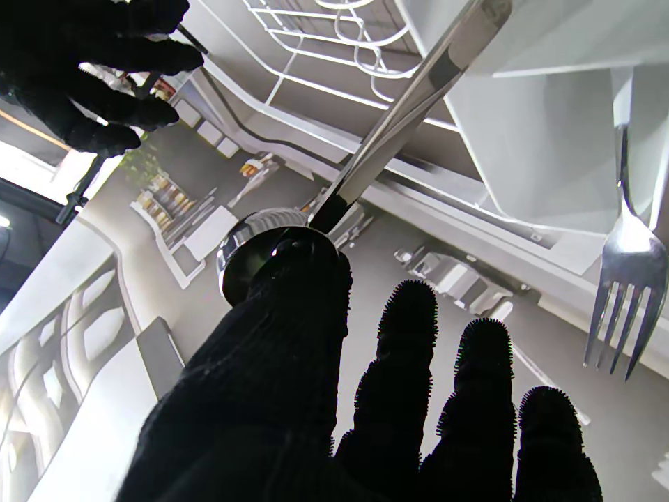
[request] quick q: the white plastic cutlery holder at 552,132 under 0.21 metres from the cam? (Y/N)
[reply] Y.
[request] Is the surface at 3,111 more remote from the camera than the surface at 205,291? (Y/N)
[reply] Y.
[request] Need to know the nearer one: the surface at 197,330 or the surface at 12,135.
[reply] surface at 197,330
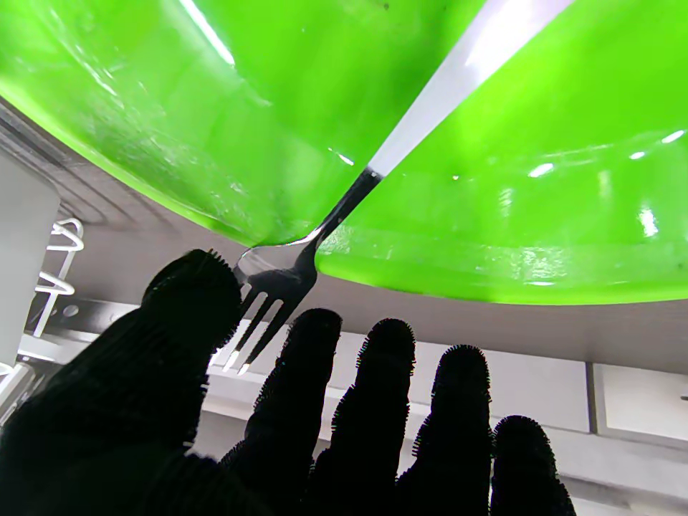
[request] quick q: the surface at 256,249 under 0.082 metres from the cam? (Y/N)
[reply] N.
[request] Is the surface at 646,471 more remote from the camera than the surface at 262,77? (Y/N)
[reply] Y.
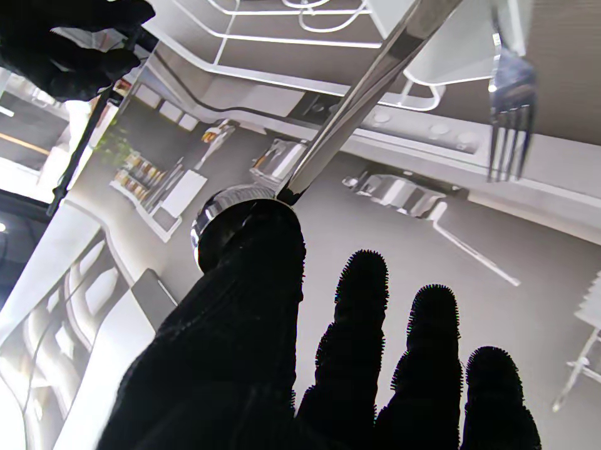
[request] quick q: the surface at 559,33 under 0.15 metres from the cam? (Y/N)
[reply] N.
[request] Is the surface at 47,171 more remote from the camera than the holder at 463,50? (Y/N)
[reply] Y.
